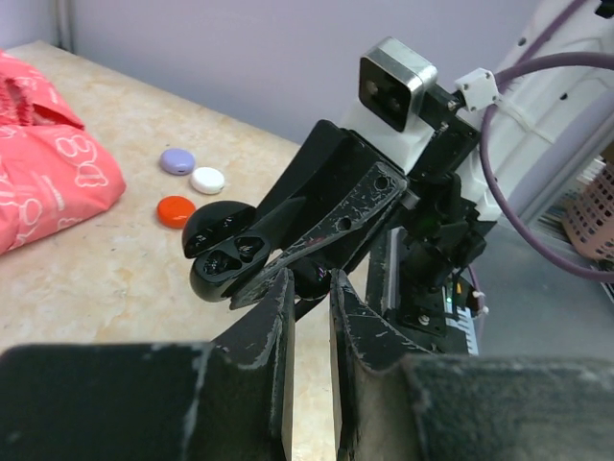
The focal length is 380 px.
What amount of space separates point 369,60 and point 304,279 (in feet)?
0.433

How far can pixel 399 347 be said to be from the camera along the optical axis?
7.5 centimetres

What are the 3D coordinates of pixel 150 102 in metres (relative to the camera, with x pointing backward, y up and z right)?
(-0.679, 0.235, -0.295)

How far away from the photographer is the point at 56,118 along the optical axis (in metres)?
0.504

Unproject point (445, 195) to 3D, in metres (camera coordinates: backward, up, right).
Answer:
(-0.335, 0.032, 0.120)

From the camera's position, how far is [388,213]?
23.4cm

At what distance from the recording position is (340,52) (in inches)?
26.58

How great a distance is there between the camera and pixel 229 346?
3.00 inches

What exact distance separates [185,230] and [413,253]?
1.348 feet

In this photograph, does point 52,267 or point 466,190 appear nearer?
point 466,190

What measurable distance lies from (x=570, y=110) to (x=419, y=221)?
176 millimetres

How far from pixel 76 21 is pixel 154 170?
0.447m

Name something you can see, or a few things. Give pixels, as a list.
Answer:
- earbud (312, 279)

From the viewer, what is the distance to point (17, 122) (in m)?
0.429

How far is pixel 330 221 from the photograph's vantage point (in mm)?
221

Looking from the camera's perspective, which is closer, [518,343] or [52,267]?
[52,267]

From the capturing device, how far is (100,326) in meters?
0.355
